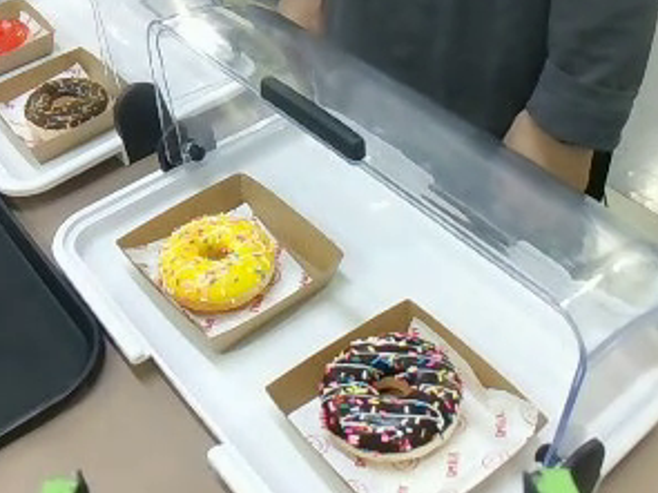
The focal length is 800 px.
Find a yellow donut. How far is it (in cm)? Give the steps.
Location: (217, 259)
Edges: (159, 263), (277, 263)
Apparent span = 277 - 159 = 118 px
Actual span ~ 9.2 cm
Distance = focal length * actual span / apparent span = 800 * 9.2 / 118 = 62.4 cm
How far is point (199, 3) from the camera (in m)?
0.626
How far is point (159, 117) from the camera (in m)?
0.699
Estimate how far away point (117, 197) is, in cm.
70.2
